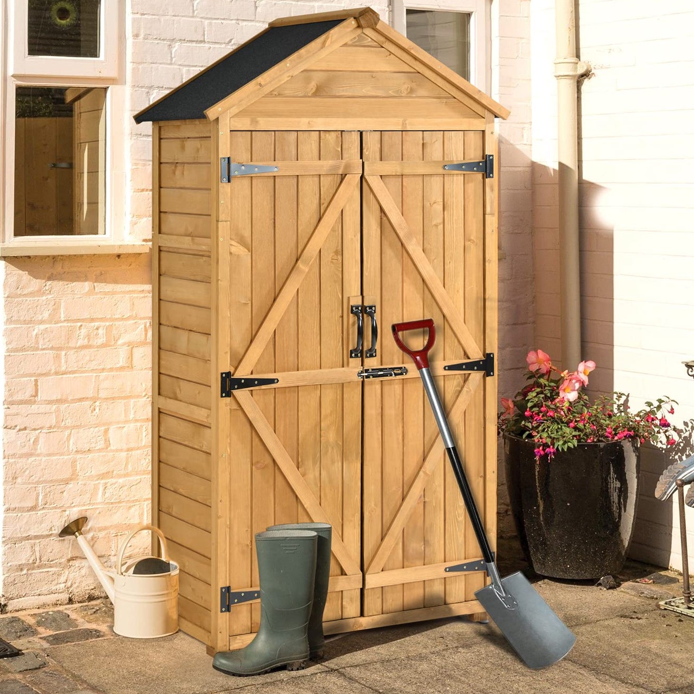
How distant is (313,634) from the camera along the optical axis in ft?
16.4

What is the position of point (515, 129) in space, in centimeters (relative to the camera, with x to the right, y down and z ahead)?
(92, -119, 682)

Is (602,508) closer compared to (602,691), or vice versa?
(602,691)

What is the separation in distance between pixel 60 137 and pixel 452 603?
8.92 feet

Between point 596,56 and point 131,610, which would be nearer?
point 131,610

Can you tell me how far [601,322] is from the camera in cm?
657

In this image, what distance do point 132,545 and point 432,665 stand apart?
1692mm

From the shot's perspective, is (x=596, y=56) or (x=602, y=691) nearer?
(x=602, y=691)

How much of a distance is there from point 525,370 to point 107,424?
2.40 metres

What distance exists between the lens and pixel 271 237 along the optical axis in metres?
5.00

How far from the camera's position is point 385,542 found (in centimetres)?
530

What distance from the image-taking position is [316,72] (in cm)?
503

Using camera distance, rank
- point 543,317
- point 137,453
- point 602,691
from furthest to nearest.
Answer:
point 543,317, point 137,453, point 602,691

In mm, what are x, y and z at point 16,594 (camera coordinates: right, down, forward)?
(-1488, 1112, 5588)

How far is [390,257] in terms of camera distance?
5.23 meters

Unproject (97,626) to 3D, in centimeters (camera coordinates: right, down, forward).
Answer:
(-108, 122, 541)

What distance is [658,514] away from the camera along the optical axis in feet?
20.7

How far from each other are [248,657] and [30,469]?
1442 mm

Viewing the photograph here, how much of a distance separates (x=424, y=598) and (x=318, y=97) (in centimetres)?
219

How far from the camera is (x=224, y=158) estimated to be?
15.9ft

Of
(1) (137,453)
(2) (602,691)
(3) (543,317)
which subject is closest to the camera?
(2) (602,691)

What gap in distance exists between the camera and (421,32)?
6551 millimetres

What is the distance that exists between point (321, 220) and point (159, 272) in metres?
0.84
